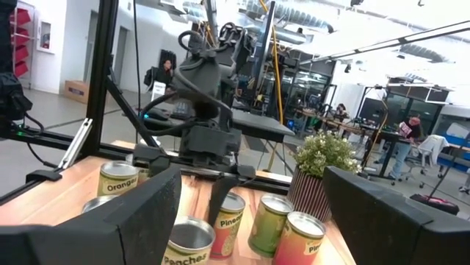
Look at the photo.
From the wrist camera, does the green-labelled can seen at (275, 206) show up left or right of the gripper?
The green-labelled can seen at (275, 206) is positioned to the gripper's right.

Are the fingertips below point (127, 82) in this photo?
Yes.

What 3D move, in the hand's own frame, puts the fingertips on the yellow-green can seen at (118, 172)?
Using the gripper's own axes, the move from the fingertips to the yellow-green can seen at (118, 172) is 0.215 m left, 0.156 m down and 0.273 m forward.

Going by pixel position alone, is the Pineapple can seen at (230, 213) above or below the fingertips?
In the image, the Pineapple can seen at (230, 213) is below the fingertips.

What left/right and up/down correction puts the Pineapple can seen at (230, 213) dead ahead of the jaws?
The gripper is lined up with the Pineapple can seen at (230, 213) once it moves 0.015 m left and 0.206 m down.

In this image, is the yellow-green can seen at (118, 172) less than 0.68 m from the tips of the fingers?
yes

